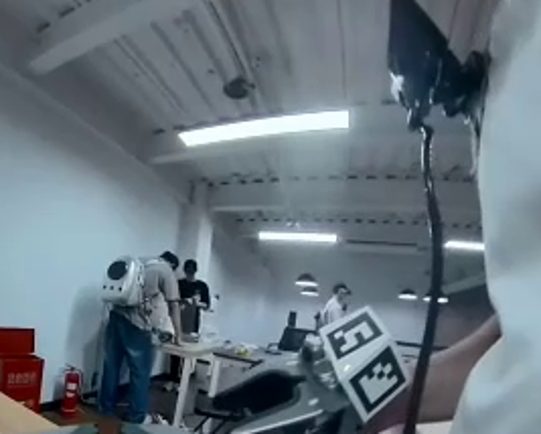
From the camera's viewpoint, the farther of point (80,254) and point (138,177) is point (138,177).
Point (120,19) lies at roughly four feet from the camera.
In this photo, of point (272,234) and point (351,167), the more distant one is point (272,234).
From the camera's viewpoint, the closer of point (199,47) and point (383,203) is point (199,47).
